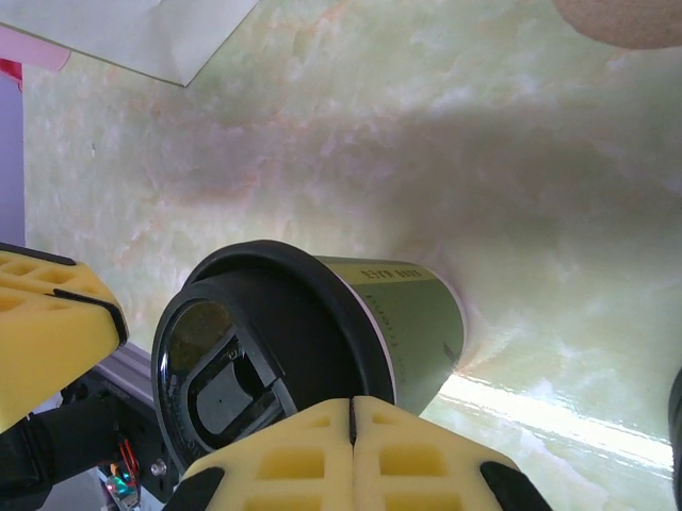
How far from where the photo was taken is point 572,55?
16.7cm

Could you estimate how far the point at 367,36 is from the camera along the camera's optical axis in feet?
0.73

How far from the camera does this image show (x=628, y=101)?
0.16 metres

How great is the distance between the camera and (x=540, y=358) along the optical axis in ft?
0.60

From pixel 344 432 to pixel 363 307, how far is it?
4.7 centimetres

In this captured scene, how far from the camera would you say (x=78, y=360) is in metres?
0.12

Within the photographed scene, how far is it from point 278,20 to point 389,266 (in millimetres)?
184

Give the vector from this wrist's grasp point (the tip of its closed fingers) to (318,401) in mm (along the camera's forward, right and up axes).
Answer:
(6, -8, 2)

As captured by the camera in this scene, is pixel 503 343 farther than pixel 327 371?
Yes

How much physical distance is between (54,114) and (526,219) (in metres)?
0.50

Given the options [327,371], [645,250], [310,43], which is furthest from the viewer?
[310,43]

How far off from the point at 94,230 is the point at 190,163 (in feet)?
0.56

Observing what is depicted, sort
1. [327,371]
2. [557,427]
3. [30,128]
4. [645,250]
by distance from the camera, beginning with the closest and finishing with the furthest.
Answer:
[327,371] < [645,250] < [557,427] < [30,128]

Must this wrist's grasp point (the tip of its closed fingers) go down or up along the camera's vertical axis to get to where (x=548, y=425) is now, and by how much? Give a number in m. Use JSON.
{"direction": "down", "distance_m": 0.038}

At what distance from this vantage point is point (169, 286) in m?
0.34

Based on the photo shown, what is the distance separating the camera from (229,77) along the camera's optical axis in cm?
28.5

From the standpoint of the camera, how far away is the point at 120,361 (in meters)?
0.41

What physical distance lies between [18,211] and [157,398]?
0.60 metres

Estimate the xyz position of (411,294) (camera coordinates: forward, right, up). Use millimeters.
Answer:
(153, 25, -14)

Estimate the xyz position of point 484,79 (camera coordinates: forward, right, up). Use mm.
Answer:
(188, 64, 81)

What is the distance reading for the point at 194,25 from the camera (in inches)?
10.35

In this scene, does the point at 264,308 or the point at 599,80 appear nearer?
the point at 264,308

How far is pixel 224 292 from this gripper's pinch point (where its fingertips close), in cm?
4.6

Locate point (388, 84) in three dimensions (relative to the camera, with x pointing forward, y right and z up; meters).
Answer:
(0.216, 0.023, 0.090)

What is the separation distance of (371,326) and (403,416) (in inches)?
1.43

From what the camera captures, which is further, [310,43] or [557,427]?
[310,43]

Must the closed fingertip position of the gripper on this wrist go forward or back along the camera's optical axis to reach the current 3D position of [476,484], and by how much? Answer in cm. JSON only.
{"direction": "back", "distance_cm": 3.5}
